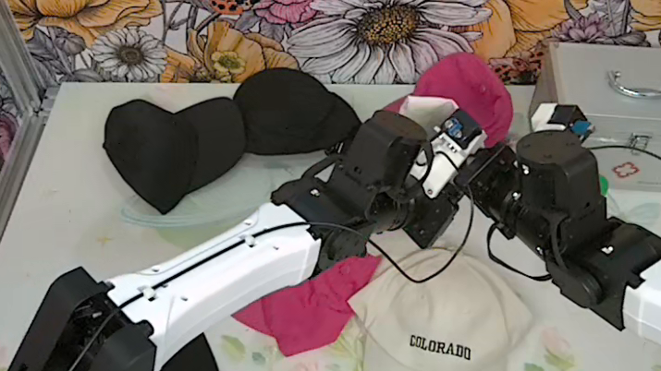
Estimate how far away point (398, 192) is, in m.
0.685
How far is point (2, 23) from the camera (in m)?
1.129
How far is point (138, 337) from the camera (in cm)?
46.8
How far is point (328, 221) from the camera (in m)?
0.611
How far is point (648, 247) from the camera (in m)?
0.596
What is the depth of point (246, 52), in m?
1.220
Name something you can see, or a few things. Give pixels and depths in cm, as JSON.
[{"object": "black cap", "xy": [129, 131], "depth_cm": 112.3}]
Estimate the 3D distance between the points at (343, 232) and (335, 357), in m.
0.368
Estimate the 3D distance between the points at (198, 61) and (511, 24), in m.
0.544
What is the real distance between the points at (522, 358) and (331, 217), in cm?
44.9
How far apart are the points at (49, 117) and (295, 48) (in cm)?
44.0
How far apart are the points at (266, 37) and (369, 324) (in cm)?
52.6
